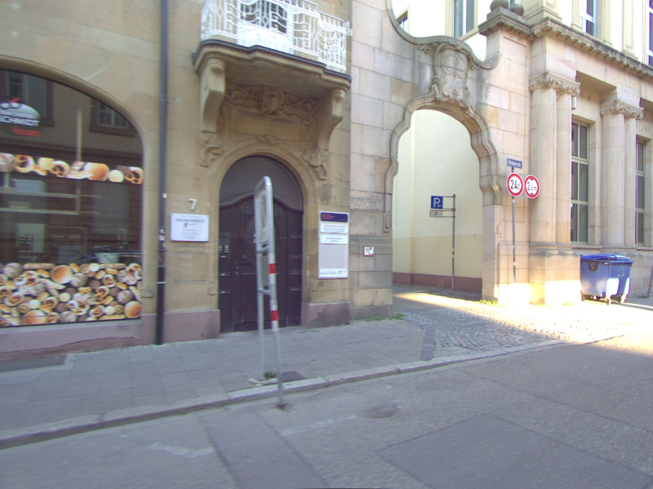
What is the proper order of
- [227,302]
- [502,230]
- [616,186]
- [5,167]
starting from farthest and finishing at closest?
[616,186], [502,230], [227,302], [5,167]

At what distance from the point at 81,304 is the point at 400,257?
11.5 meters

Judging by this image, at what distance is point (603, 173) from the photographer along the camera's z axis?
12380mm

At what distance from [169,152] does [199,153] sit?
1.41 ft

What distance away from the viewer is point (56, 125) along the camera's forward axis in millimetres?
8257

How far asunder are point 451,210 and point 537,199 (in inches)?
119

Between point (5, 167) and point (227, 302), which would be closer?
point (5, 167)

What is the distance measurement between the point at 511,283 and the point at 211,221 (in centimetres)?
762

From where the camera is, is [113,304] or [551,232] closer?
[113,304]

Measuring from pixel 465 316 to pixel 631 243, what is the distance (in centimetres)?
1006

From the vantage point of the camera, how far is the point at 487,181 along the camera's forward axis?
10227 mm

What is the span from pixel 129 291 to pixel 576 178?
13477mm

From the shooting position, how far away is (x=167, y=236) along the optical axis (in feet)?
20.5

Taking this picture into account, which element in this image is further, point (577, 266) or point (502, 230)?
point (577, 266)

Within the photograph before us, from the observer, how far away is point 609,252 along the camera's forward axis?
10.9 m

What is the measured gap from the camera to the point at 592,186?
12502 mm

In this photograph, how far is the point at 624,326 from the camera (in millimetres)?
7910

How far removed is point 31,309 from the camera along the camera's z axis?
564cm

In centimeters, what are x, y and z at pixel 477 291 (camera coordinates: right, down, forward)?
(457, 139, 1194)

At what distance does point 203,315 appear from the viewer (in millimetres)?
6395

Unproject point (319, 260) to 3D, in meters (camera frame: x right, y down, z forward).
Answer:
(-0.12, 0.28, 7.43)

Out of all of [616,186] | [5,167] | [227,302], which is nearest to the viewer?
[5,167]

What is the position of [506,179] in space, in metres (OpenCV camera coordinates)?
(4.63, -1.60, 10.10)
